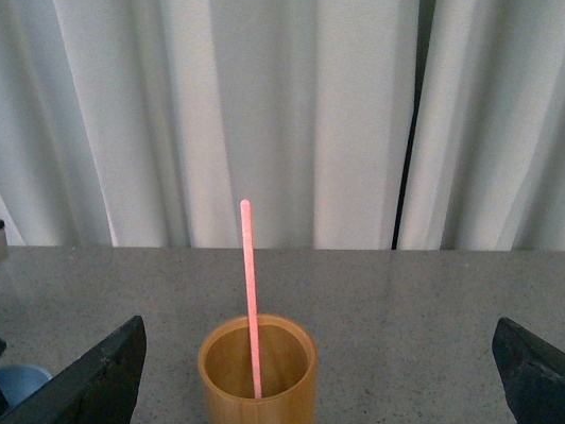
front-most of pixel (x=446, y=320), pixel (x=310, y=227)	Pixel (x=446, y=320)
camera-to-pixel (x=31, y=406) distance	7 centimetres
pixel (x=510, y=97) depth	54 centimetres
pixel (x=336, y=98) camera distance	54 centimetres
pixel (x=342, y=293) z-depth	55 centimetres
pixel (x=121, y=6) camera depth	51 centimetres
